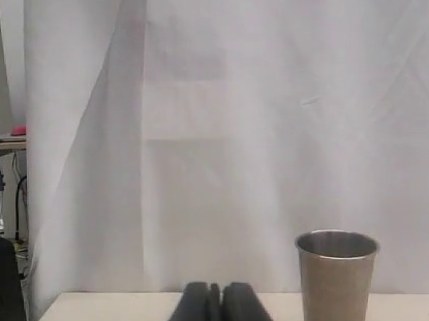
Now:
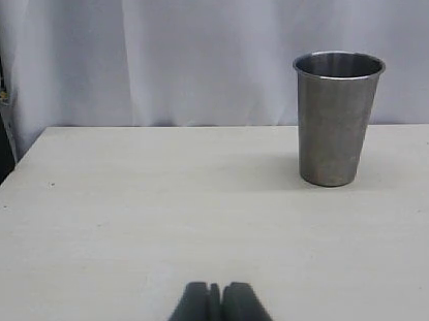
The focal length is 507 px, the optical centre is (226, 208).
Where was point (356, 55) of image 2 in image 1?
[352, 234]
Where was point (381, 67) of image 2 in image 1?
[376, 247]
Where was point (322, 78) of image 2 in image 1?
[322, 258]
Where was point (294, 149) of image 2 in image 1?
[299, 319]
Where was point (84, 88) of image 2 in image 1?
[100, 257]
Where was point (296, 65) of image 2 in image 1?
[297, 243]
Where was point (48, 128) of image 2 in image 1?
[62, 294]
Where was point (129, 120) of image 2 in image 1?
[140, 286]
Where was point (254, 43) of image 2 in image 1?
[259, 219]
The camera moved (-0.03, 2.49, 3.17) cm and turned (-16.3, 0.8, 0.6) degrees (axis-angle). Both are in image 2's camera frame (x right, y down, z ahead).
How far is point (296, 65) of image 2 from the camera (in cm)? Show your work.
Same point in image 1: (297, 243)
Lens distortion: small
Corrected for the turn = (297, 243) rotated by (16.3, -0.8, -0.6) degrees = (291, 96)
Parallax in y = 96 − 65 = 31 px
Pixels from centre = 96 − 208 = -112 px
Depth = (focal length × move down − pixels from centre × move ahead) / parallax = (507 × 2.49 − (-112) × 3.17) / 31 = (1262.43 − (-355.04)) / 31 = 1617.47 / 31 = 52.2 cm
